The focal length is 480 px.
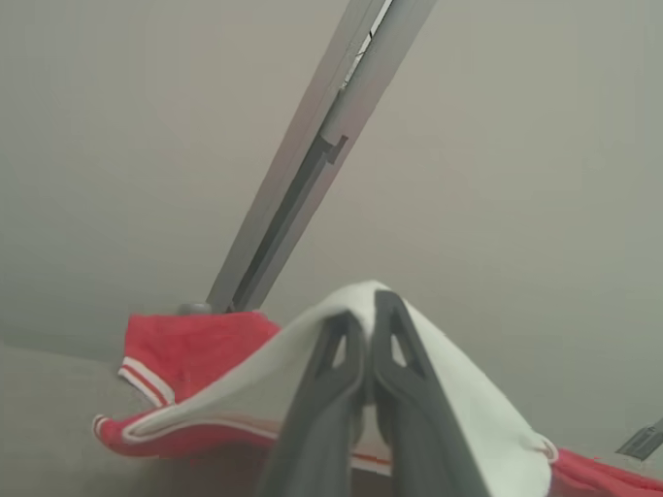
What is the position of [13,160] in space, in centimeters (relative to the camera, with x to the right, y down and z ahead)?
(-29.6, -8.2, 46.8)

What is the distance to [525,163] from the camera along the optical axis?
58.1cm

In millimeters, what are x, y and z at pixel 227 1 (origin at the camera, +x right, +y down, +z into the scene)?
(-90, -215, 422)

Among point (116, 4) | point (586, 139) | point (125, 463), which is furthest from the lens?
point (586, 139)

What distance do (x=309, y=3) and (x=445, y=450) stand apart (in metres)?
0.446

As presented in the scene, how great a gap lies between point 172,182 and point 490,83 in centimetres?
35.6

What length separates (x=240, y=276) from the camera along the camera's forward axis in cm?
59.7

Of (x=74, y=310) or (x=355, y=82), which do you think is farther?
(x=74, y=310)

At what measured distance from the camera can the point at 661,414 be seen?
39.63 inches

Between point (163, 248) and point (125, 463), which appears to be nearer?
point (125, 463)

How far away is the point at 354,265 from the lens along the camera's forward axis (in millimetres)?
621

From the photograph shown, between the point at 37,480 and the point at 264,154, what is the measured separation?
1.148 feet

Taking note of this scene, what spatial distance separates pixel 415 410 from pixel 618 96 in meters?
0.619

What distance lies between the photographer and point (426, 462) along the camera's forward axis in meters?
0.065

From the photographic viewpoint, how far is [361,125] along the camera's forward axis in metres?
0.518

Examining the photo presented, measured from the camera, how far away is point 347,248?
0.603 m

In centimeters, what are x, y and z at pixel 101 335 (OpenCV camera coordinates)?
(-27.4, 10.4, 60.4)

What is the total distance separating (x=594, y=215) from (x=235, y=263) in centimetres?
49.0

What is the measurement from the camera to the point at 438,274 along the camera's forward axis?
65.5cm

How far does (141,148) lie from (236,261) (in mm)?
168

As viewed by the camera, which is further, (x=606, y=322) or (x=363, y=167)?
(x=606, y=322)

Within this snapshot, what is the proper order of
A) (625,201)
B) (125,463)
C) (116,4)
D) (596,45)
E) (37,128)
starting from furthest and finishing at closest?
(625,201)
(596,45)
(37,128)
(116,4)
(125,463)

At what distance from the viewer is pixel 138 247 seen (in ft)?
1.791
